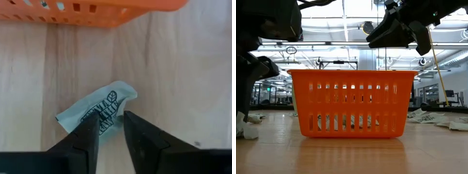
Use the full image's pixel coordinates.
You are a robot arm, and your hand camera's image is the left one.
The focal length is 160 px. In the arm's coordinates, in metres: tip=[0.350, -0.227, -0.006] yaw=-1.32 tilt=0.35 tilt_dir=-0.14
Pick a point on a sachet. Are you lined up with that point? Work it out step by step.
Sachet: pixel (108, 120)
Where the gripper would land: (109, 115)
Gap right in the image ≈ -0.001 m
Gap up in the image ≈ -0.004 m
Image right, in the arm's axes = (cos(yaw), sin(yaw)) = (cos(-1.32), sin(-1.32)) = (0.248, -0.969)
Image up, in the arm's axes = (-sin(yaw), cos(yaw)) = (0.969, 0.248)
Move = gap right * image right + gap up * image up = -0.001 * (0.248, -0.969) + (-0.004) * (0.969, 0.248) = (-0.004, 0.000) m
New position = tip + move = (0.350, -0.227) + (-0.004, 0.000) = (0.346, -0.227) m
Length of the move = sqrt((-0.004)^2 + 0.000^2) = 0.004 m
Lined up (within 0.02 m)? 0.004 < 0.02, so yes
